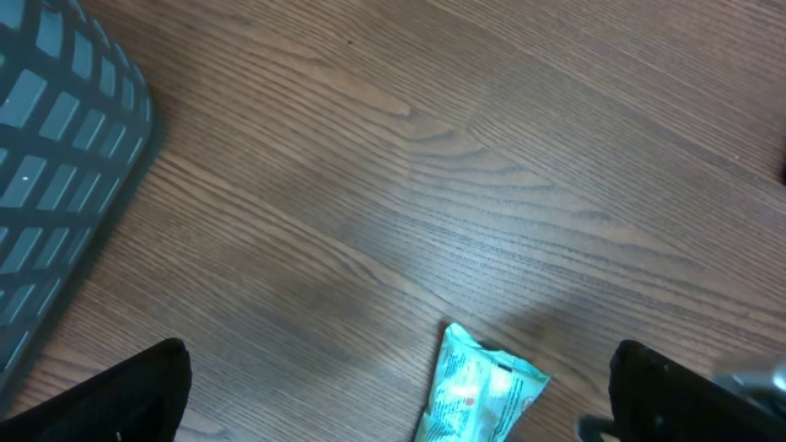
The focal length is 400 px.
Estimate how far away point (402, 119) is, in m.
0.319
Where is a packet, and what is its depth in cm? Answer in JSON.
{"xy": [483, 393], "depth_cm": 28.6}
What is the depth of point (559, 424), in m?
0.305
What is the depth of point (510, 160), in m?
0.323
